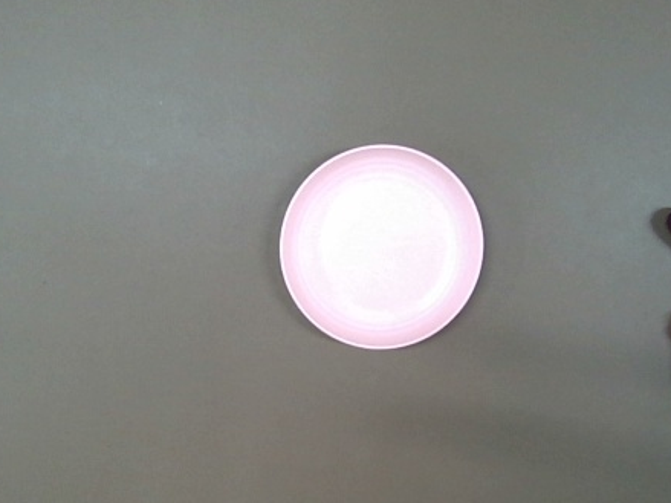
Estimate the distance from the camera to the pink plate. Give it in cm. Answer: I'd estimate 59.3 centimetres.
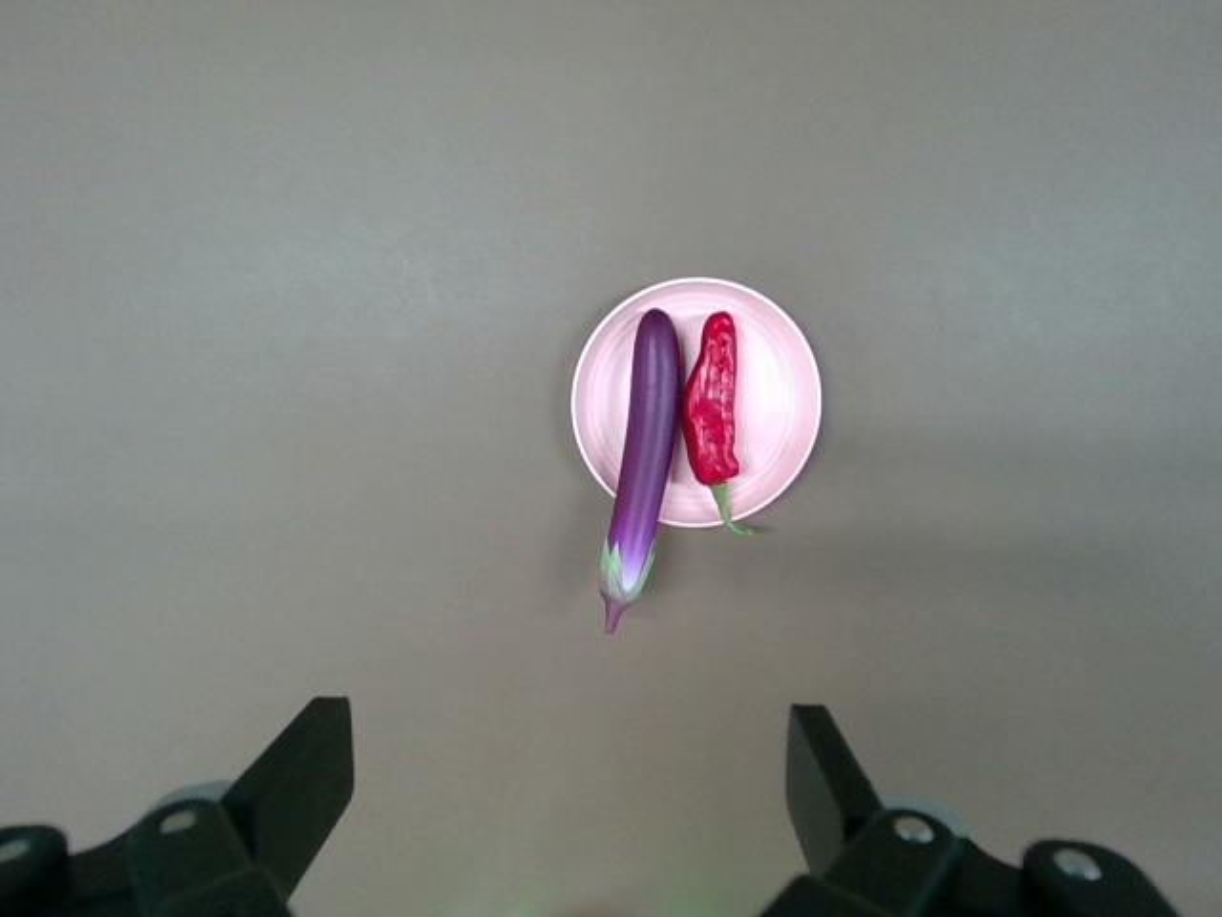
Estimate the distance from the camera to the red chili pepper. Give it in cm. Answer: I'd estimate 56.3 centimetres.
